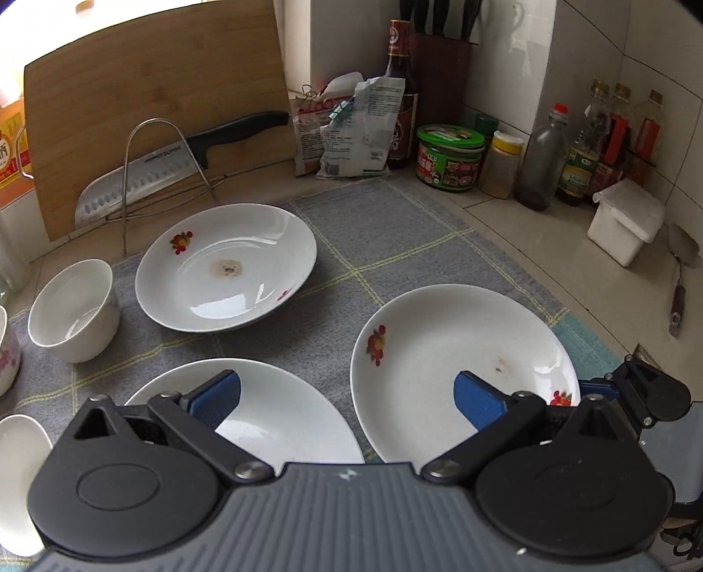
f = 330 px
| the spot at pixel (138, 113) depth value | 0.285 m. |
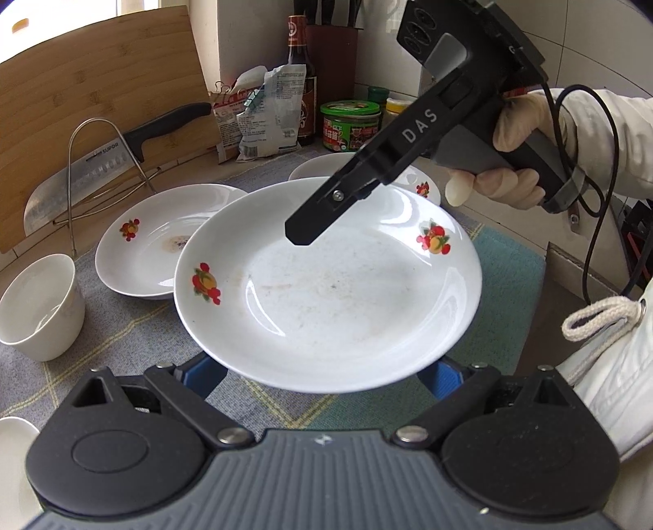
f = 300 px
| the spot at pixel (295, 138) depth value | 0.465 m. |
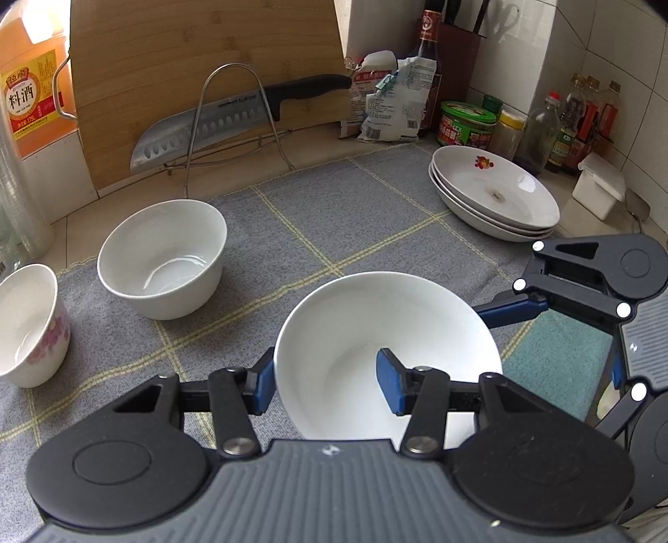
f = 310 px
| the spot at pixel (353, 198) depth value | 0.350 m. |
